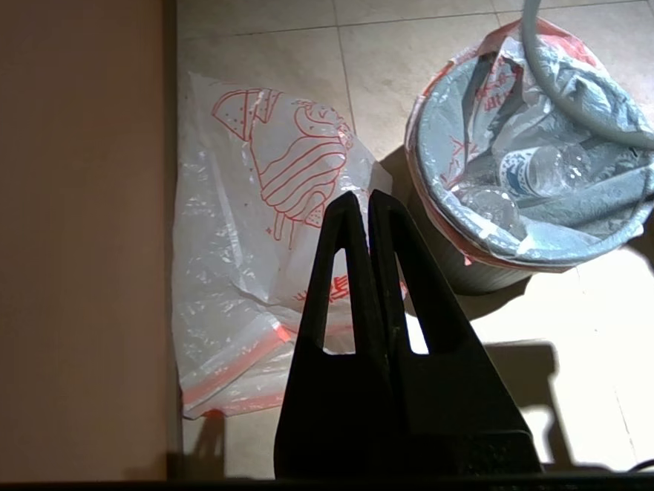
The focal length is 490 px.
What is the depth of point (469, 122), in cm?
55.2
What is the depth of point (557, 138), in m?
0.553
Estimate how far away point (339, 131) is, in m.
0.606
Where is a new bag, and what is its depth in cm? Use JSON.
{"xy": [246, 254], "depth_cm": 63.9}
